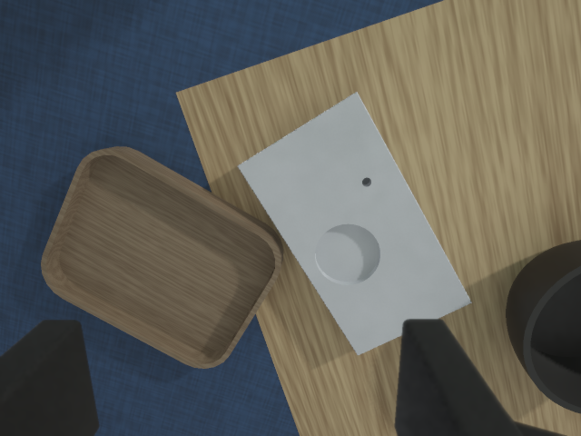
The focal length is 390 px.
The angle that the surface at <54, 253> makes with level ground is 89°.
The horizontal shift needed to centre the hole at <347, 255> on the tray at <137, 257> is 12 cm.
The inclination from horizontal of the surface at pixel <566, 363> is 67°.
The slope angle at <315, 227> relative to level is 0°.
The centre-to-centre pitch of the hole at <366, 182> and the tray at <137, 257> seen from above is 15 cm.
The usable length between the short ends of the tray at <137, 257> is 14 cm.
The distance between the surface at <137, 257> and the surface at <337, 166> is 15 cm.
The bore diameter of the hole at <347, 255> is 4 cm.
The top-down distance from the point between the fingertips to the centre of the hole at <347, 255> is 5 cm.
